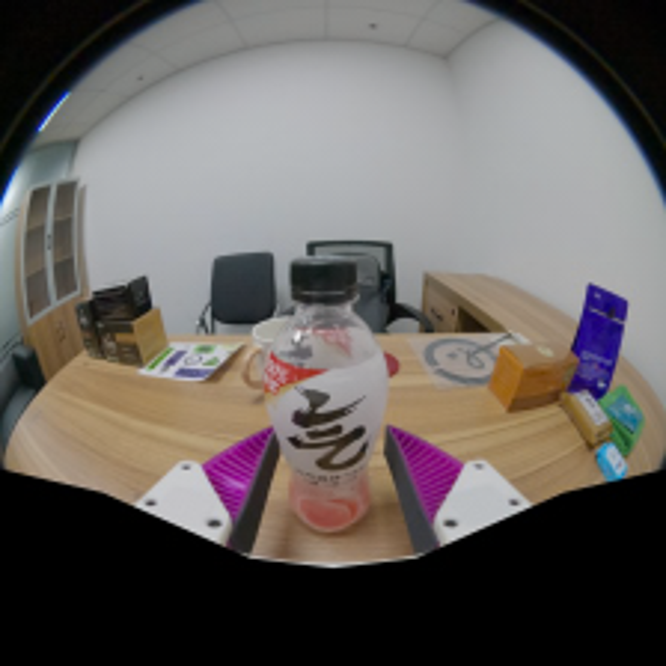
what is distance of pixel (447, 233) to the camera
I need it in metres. 1.503
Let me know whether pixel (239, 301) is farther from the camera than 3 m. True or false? False
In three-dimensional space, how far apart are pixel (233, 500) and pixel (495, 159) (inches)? 66.8
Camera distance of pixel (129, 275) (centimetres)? 154.2
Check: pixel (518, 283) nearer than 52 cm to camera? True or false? False
